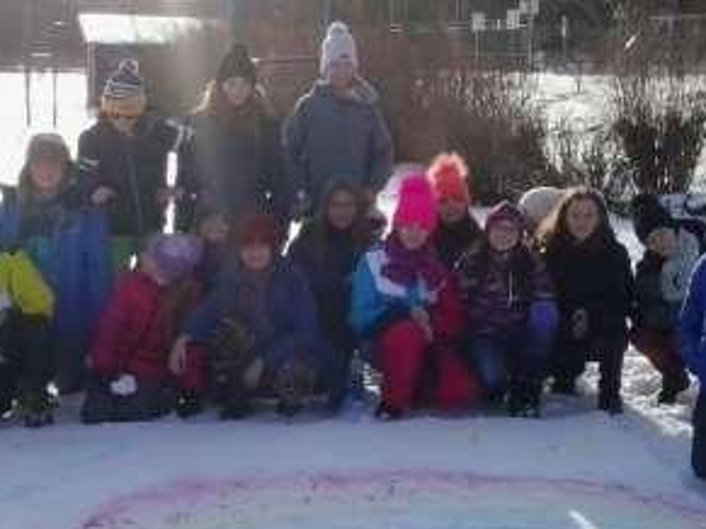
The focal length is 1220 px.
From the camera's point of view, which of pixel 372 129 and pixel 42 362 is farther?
pixel 372 129

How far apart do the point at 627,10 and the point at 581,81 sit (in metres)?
2.26

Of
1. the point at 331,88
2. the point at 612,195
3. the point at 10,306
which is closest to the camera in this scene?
the point at 10,306

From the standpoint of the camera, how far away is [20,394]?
18.0 ft

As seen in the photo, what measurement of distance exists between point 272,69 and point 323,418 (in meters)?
12.5

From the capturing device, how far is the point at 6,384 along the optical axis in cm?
545

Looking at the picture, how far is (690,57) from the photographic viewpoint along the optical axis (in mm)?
11765

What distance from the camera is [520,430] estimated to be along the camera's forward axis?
541 centimetres

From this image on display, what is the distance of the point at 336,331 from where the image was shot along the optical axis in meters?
5.88

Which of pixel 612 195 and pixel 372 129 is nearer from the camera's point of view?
pixel 372 129

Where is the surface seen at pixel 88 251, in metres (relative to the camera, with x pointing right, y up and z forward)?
(-1.24, 0.06, 5.74)

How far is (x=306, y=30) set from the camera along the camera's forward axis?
60.4 feet

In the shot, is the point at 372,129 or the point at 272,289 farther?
the point at 372,129

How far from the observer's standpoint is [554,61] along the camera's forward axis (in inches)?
1287

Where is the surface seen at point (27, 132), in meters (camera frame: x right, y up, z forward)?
(-6.12, 2.49, 23.06)

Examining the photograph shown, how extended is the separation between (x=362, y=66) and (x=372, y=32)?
595 millimetres

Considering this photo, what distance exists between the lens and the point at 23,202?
18.6ft

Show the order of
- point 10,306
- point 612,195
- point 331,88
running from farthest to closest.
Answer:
point 612,195 → point 331,88 → point 10,306

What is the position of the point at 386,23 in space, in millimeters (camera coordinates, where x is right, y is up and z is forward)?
(459, 3269, 16670)

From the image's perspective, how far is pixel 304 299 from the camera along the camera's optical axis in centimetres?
563

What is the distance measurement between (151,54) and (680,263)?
59.5ft

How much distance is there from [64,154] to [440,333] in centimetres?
192

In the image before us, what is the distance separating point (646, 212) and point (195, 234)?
2.23m
